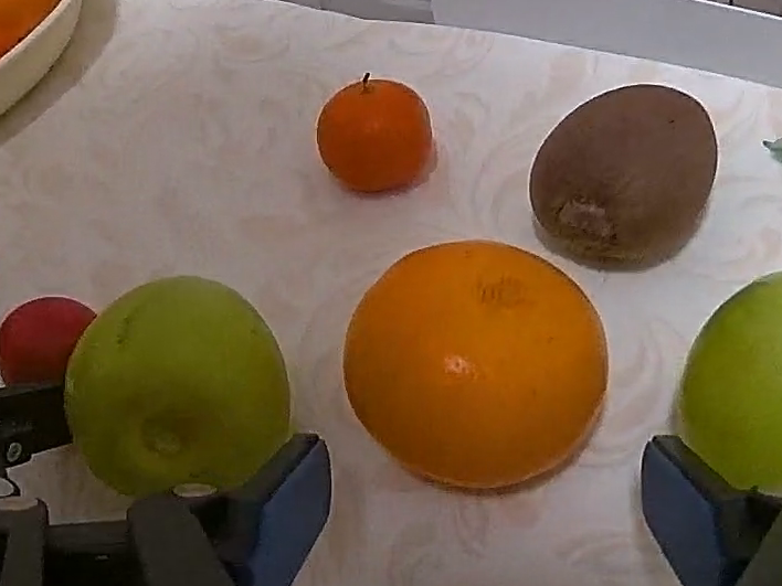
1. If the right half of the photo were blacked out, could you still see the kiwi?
No.
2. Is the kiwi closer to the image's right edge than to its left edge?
Yes.
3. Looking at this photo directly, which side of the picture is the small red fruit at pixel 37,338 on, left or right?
Left.
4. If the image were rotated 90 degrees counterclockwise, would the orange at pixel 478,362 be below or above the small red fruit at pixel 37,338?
Above.
